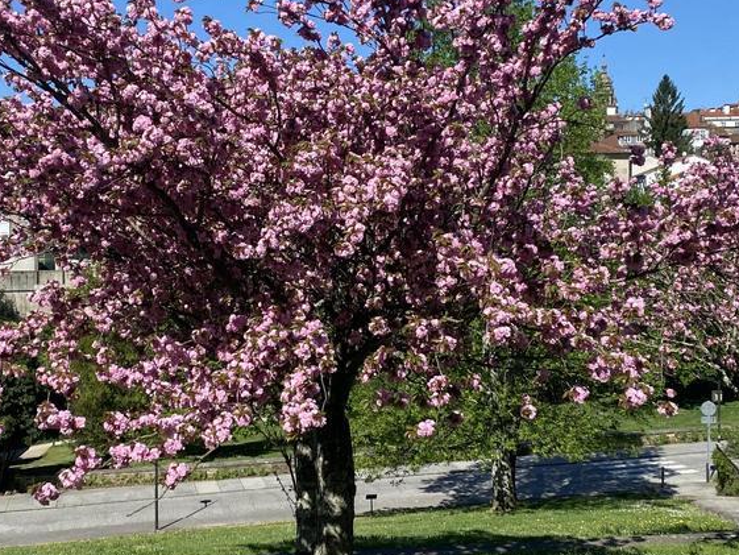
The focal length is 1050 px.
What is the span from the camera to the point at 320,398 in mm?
11550

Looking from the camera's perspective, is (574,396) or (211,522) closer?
(574,396)

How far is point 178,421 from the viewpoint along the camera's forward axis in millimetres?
9182

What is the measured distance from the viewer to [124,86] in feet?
32.4

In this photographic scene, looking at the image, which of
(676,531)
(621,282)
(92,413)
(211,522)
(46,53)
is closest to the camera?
(46,53)

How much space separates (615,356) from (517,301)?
1.11 metres

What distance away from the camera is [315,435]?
40.5ft

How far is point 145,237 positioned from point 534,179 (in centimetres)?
474

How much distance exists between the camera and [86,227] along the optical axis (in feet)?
34.6

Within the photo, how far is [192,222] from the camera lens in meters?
10.5

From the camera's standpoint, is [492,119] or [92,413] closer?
[492,119]

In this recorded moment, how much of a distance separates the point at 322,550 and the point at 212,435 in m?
3.68

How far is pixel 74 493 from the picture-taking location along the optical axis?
34.3 meters

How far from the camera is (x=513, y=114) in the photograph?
11.3m

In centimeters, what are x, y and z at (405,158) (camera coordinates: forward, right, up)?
(1018, 33, 114)

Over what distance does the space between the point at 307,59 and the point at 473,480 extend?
27.0 metres

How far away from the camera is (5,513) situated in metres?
31.6

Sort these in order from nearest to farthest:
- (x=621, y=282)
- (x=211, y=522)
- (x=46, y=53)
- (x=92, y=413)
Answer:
(x=46, y=53) → (x=621, y=282) → (x=211, y=522) → (x=92, y=413)

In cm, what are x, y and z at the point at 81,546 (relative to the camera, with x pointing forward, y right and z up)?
(2149, -598, -557)

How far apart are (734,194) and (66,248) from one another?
27.7ft

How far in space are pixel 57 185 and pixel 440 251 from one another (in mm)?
3751

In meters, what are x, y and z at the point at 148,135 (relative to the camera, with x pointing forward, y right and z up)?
(9.35, -1.99, 1.28)
